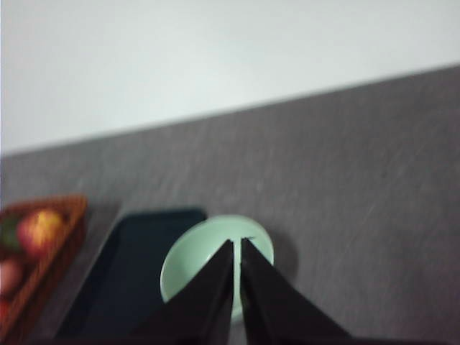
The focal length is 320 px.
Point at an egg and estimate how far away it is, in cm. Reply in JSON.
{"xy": [11, 271], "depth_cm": 48.6}
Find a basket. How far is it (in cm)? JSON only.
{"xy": [45, 273], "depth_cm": 44.6}
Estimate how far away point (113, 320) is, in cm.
41.3
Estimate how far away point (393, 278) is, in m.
0.358
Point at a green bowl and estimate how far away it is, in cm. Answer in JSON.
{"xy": [189, 254], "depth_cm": 41.8}
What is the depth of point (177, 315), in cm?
7.4
